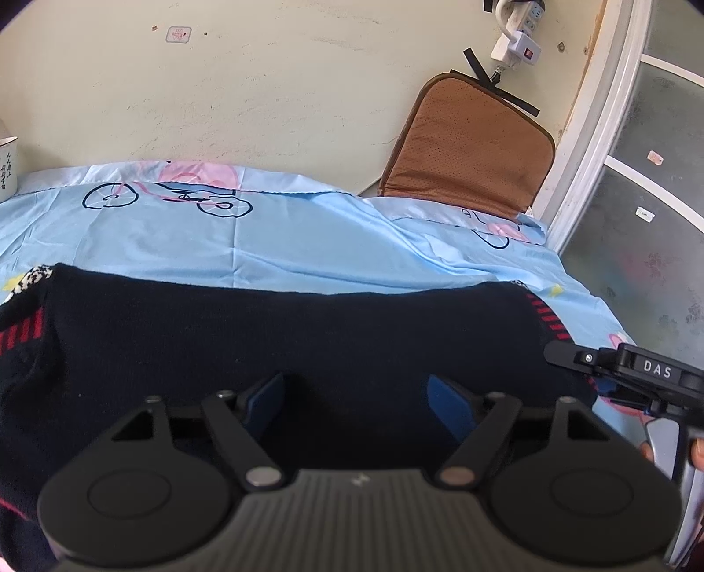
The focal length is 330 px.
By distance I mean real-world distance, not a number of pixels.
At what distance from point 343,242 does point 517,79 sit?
47.0cm

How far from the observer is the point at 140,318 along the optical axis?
139 millimetres

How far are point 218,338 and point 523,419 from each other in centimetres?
13.7

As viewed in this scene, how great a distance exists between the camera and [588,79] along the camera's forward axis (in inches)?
17.74

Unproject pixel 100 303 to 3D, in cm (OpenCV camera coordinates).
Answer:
(-13.7, 0.1, 13.2)

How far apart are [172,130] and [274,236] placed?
0.247 meters

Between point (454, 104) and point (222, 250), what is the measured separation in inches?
16.35

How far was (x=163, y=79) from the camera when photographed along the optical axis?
299 mm

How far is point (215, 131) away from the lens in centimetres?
37.8

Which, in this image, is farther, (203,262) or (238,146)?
(238,146)

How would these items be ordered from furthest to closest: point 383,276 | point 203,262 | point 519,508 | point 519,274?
point 519,274
point 383,276
point 203,262
point 519,508

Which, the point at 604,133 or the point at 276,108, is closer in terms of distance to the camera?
the point at 276,108

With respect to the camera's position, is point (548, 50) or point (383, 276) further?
point (548, 50)

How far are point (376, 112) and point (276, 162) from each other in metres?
0.167

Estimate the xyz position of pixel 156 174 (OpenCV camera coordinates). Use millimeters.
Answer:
(-274, -171, 355)

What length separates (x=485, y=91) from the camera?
0.433 metres

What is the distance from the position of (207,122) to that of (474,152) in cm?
43.0

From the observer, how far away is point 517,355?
0.617 feet

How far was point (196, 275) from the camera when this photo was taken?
0.228m

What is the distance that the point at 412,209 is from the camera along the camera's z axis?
1.568ft

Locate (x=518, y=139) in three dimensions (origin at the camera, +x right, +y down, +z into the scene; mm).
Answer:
(299, -306, 512)

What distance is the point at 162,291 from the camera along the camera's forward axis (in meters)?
0.159

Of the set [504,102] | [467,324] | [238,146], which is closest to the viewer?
[467,324]
